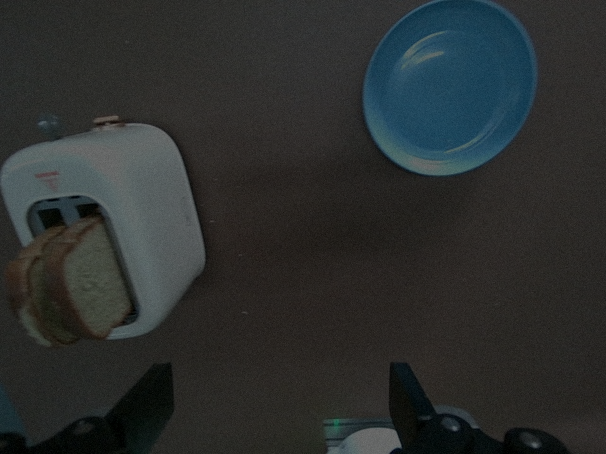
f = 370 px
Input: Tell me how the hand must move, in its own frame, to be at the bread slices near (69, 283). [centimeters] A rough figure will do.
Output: 20 centimetres left / 0 centimetres up / 16 centimetres forward
